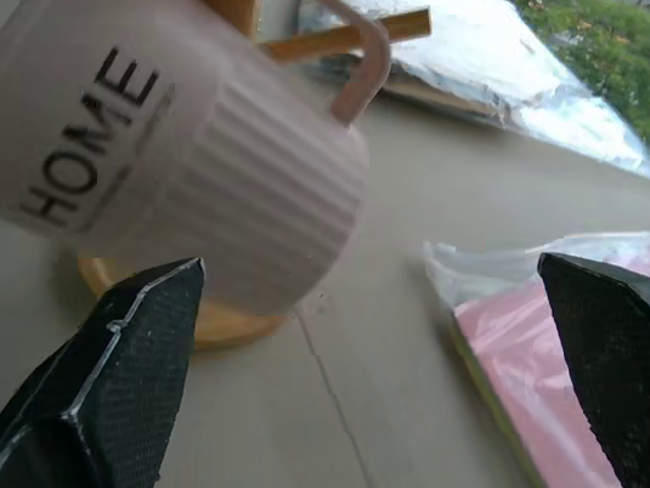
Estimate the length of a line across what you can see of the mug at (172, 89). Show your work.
Actual size ≈ 10.8 cm
Edges: (2, 28), (368, 160)
Apparent size = √((368 - 2)² + (160 - 28)²) = 389 px
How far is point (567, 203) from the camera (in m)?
0.360
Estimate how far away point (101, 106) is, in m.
0.113
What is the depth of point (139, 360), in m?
0.070
